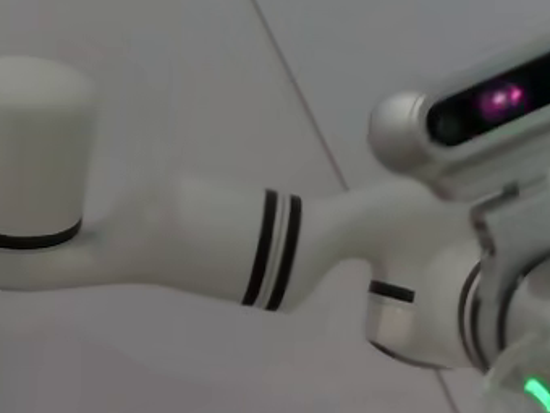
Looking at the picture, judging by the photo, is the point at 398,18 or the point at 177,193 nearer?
the point at 177,193

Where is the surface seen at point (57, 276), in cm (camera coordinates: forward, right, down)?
(45.1, -10.1, 3.2)

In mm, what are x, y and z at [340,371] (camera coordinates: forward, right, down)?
(820, 54, 136)

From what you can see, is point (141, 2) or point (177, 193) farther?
point (141, 2)

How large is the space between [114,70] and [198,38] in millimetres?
73

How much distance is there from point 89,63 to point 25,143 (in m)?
0.357

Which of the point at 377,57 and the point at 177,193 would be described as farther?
the point at 377,57

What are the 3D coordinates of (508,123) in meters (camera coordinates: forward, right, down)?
(0.357, 0.084, -0.030)

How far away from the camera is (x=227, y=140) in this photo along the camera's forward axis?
2.618ft

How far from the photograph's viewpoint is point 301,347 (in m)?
0.813

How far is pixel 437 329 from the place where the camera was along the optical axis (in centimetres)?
45.1

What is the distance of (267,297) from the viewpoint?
0.478 metres

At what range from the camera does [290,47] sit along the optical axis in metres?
0.793

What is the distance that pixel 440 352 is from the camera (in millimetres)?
455

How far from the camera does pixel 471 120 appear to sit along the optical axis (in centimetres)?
35.5

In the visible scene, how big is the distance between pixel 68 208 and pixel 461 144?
0.609ft

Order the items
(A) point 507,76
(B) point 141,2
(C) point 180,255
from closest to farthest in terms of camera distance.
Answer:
(A) point 507,76
(C) point 180,255
(B) point 141,2

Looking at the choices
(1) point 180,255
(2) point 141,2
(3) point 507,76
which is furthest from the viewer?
(2) point 141,2

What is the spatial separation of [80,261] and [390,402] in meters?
0.443

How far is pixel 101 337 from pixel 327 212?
1.205 ft

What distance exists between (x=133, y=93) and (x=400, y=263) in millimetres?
377

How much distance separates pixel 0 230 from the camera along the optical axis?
0.435 meters

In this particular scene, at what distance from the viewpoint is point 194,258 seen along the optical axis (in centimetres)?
46.5
